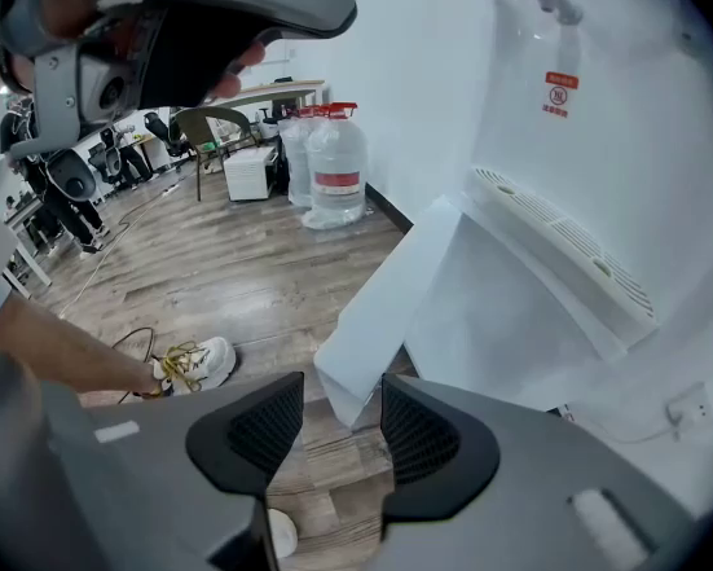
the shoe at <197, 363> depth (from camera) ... 35 cm
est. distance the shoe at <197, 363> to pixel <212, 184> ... 174 cm
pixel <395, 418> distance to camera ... 9 cm
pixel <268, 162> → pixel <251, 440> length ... 129 cm
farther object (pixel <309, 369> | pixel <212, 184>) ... pixel <212, 184>
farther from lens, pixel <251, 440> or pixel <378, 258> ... pixel <378, 258>
